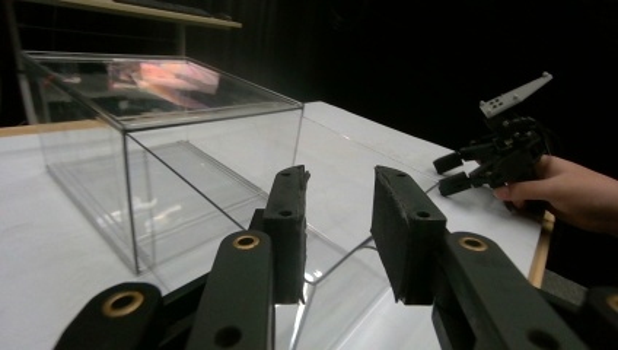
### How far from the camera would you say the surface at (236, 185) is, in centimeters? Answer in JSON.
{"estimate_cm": 30.4}

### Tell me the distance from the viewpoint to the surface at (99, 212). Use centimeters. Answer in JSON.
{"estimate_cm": 23.5}

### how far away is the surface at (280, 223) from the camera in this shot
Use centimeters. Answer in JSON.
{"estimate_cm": 7.7}

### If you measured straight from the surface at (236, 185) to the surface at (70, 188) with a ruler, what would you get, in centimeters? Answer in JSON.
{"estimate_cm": 14.2}

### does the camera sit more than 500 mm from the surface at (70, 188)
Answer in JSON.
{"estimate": false}

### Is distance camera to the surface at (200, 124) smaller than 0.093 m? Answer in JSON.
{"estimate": false}

